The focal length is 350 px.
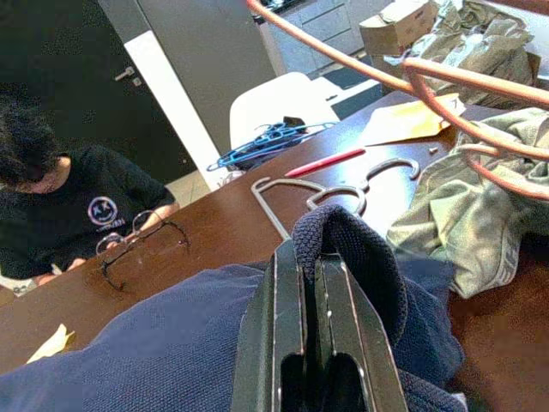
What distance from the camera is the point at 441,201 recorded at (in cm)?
29.0

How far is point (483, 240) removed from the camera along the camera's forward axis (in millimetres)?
248

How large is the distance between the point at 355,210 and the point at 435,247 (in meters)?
0.15

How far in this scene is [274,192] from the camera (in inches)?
21.21

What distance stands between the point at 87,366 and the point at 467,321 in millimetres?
242

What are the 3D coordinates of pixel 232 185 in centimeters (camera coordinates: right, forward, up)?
(-7.2, 62.1, 3.7)

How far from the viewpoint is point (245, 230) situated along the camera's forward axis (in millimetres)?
485

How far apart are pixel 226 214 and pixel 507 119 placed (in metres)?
0.38

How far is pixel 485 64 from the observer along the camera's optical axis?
4.478 ft

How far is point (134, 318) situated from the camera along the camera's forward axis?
15.8 centimetres

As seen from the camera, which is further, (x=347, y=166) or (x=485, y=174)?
(x=347, y=166)

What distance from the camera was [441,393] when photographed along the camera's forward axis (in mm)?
93

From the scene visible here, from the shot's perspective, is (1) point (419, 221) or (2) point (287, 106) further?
(2) point (287, 106)

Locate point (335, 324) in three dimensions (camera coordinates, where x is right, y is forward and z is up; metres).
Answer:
(0.012, 0.067, -0.022)

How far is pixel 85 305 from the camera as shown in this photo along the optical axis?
51.0 cm

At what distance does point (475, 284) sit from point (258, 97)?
2.737ft
